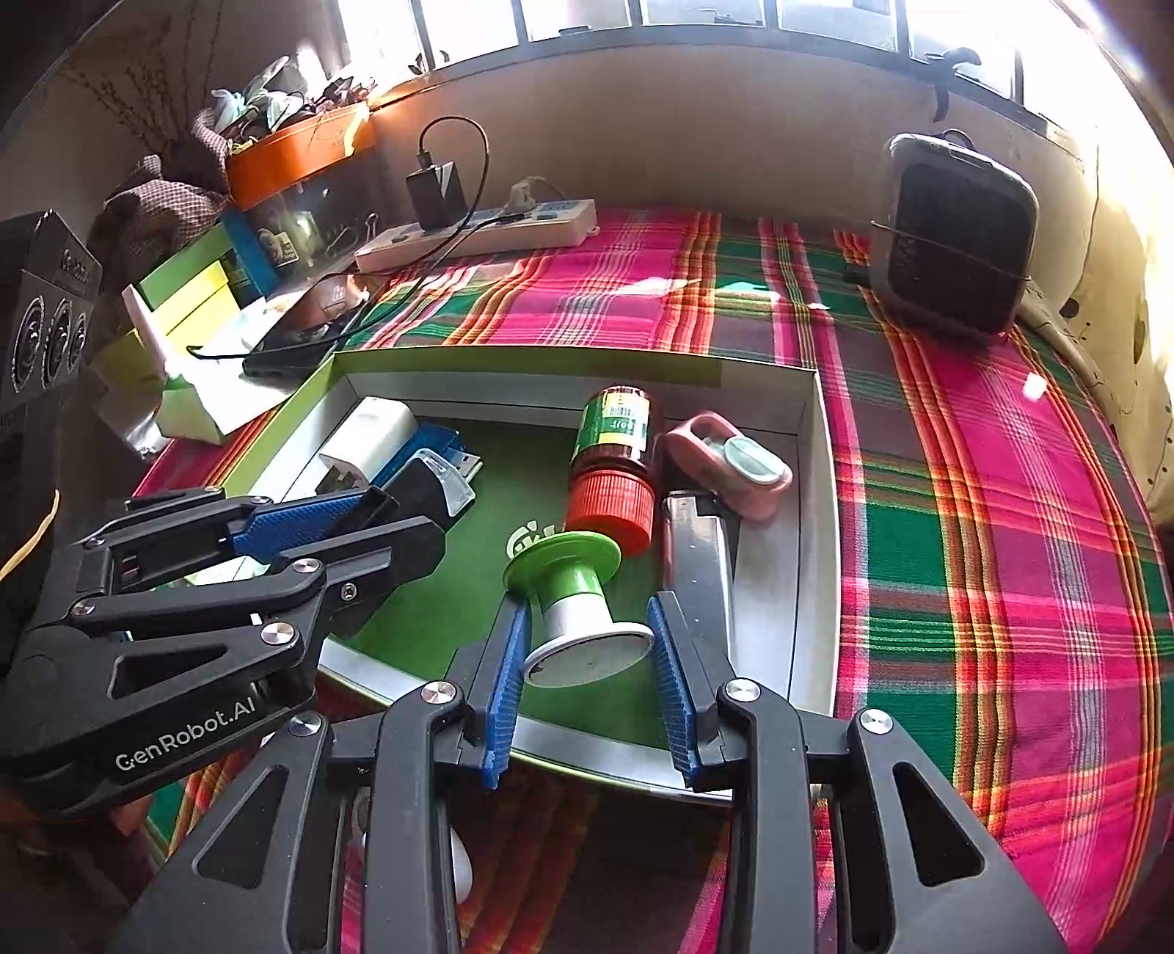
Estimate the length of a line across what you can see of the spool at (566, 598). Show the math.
Real size ≈ 3.9 cm
Opposite edges: (543, 539), (598, 680)
Size in pixels = √((598 - 543)² + (680 - 539)²) = 151 px
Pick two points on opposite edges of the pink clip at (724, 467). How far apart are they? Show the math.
Real size ≈ 2.2 cm
Opposite edges: (709, 489), (746, 437)
Size in pixels = √((746 - 709)² + (489 - 437)²) = 64 px
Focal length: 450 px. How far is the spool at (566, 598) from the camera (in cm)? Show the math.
Depth = focal length · real size / size in pixels = 450 · 3.9 / 151 = 11.6 cm
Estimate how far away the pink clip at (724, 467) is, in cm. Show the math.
Depth = focal length · real size / size in pixels = 450 · 2.2 / 64 = 15.5 cm
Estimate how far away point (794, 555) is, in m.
0.14
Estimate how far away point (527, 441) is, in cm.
19.5
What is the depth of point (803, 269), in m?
0.29
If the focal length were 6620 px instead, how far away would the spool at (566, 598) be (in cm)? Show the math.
Depth = focal length · real size / size in pixels = 6620 · 3.9 / 151 = 171.0 cm
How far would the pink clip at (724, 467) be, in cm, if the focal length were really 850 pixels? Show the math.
Depth = focal length · real size / size in pixels = 850 · 2.2 / 64 = 29.2 cm
